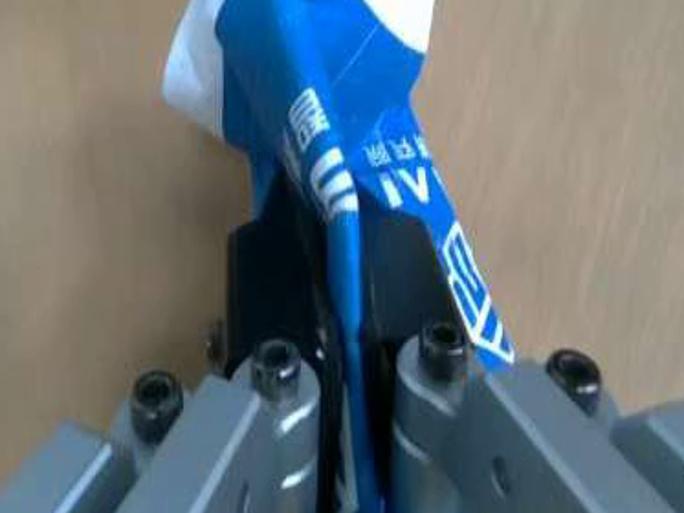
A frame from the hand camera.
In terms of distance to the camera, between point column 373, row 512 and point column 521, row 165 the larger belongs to point column 521, row 165.
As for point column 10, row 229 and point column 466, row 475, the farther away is point column 10, row 229.
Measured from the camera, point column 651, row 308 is 18.7 cm away.
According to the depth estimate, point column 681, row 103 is 20.4 cm from the camera.
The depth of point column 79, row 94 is 19.2 cm.
